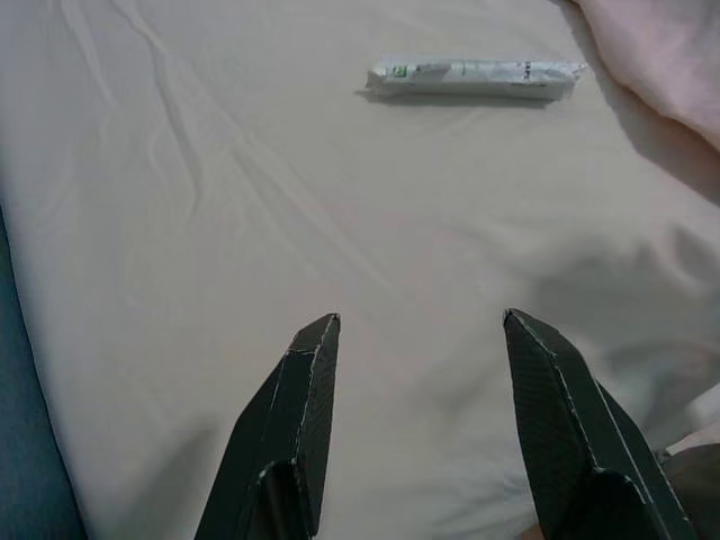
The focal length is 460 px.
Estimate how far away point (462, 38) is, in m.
0.351
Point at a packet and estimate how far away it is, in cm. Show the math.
Location: (473, 75)
Edges: (367, 77), (576, 81)
Apparent span = sqrt((576 - 367)**2 + (81 - 77)**2) = 209 px
Actual span ~ 14.3 cm
Depth = focal length * actual span / apparent span = 460 * 14.3 / 209 = 31.5 cm
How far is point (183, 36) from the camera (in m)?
0.351
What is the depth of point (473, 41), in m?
0.350
